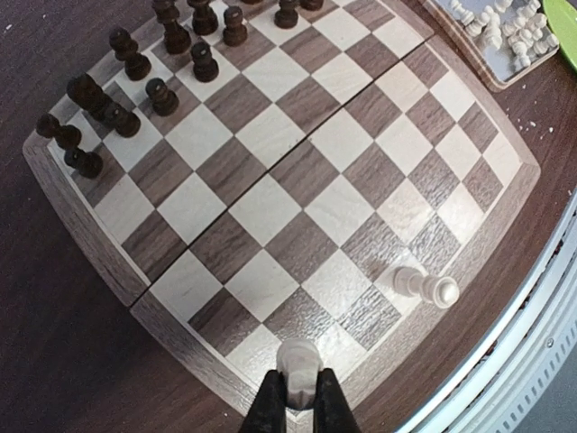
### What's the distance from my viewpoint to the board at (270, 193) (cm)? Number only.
16.7

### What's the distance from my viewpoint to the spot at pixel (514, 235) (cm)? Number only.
21.5

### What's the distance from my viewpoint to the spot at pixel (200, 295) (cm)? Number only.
16.0

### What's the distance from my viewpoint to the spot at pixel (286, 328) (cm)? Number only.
16.5

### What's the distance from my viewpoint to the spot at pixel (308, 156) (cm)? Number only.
17.0

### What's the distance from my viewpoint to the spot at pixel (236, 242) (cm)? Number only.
16.4

